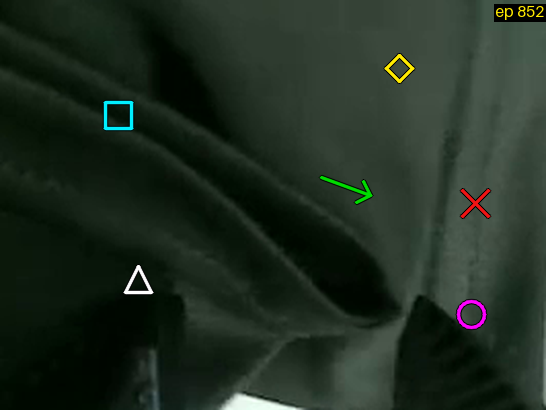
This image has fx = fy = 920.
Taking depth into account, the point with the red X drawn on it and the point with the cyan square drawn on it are 5.2 cm apart.
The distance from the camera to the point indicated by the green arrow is 13.0 cm.
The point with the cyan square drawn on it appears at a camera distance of 12.3 cm.
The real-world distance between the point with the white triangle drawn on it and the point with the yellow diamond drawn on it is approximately 4.8 cm.
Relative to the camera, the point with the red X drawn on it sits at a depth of 13.2 cm.
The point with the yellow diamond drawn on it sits 12.5 cm from the camera.
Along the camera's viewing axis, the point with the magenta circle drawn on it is 13.9 cm out.
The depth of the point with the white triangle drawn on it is 13.6 cm.
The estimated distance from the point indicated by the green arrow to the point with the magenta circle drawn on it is 2.5 cm.
